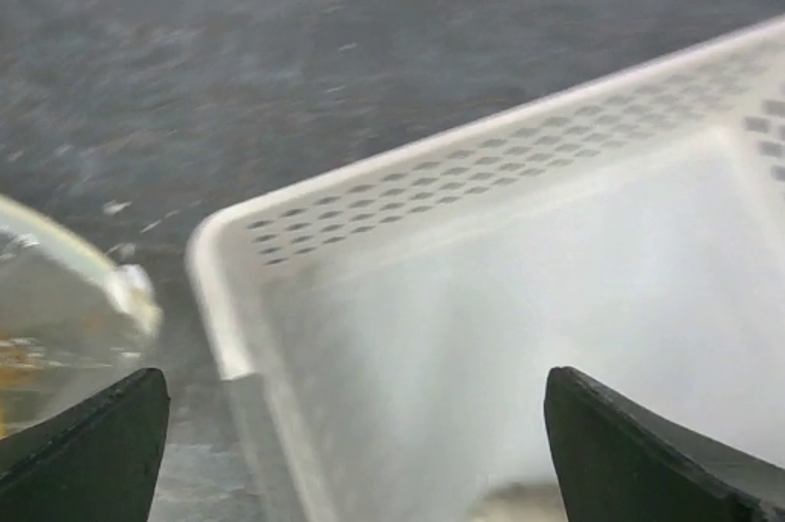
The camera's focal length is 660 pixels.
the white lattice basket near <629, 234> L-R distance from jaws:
right by 13.9 cm
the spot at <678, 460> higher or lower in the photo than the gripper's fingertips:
lower
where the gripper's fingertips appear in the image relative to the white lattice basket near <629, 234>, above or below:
below
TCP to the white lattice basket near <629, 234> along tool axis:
16.2 cm
